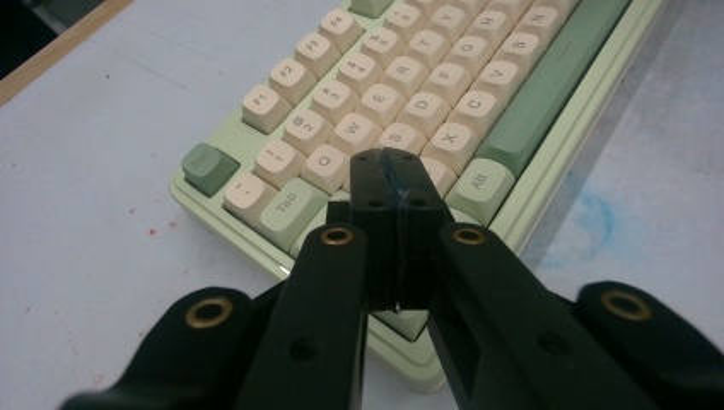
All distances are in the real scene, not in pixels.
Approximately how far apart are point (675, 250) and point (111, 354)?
23.2 cm

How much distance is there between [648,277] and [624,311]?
0.09 m

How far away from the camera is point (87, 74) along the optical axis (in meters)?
0.29

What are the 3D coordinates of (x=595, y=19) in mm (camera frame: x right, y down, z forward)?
(100, -80, 158)

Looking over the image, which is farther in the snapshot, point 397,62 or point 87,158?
point 87,158

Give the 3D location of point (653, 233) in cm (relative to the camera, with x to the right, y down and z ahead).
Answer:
(10.8, 1.0, 13.7)

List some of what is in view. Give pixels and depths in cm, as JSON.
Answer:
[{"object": "Alt key", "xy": [480, 181], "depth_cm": 13.2}, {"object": "green space bar", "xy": [547, 94], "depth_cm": 14.5}, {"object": "Tab key", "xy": [286, 205], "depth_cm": 14.3}]

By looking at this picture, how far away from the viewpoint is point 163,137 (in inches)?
9.13

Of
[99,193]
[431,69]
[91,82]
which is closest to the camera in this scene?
[431,69]

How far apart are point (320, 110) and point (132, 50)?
0.749 feet

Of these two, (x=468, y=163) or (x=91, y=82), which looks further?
(x=91, y=82)

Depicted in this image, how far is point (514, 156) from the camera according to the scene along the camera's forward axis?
0.14 metres

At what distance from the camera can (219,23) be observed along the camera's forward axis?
28.4cm

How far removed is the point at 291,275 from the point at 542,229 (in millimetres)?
116

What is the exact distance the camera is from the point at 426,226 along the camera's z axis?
0.281ft

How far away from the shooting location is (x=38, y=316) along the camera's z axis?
0.603 feet

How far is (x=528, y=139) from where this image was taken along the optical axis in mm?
138

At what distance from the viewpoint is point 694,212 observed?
5.39 inches
